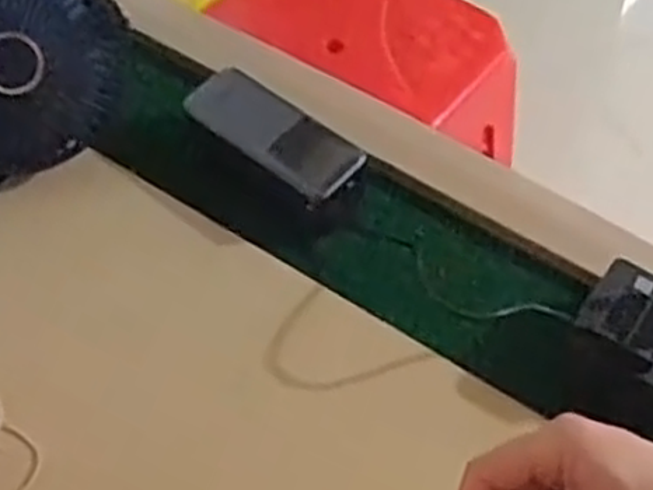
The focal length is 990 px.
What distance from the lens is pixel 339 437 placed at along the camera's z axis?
598 mm

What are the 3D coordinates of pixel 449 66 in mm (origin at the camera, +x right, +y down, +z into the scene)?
(125, -182, 1005)

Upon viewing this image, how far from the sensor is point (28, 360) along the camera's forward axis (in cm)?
61.2

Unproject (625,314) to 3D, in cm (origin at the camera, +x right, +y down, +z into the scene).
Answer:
(17.5, 4.1, 58.3)

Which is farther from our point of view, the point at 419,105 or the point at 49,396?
the point at 419,105

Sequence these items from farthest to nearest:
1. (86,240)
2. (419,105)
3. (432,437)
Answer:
(419,105) → (86,240) → (432,437)

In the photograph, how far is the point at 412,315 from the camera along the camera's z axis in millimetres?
624

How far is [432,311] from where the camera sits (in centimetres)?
61.6

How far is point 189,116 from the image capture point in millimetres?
686

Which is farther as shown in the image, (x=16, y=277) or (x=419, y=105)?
(x=419, y=105)

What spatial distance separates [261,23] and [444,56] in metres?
0.19

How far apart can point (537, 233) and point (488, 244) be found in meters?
0.04

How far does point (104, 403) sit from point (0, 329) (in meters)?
0.08

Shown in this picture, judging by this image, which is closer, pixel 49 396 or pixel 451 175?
pixel 49 396

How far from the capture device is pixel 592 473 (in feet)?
1.32

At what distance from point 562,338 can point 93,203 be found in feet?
1.06

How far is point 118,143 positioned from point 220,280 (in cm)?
12.9

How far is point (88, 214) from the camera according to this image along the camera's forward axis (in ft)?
2.21

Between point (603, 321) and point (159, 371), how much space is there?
0.27m

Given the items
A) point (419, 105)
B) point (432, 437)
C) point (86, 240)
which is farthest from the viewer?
point (419, 105)

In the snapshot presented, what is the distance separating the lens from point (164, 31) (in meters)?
0.77

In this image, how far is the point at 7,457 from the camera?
0.57m

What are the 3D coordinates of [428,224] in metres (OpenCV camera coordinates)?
(0.068, -0.014, 0.658)
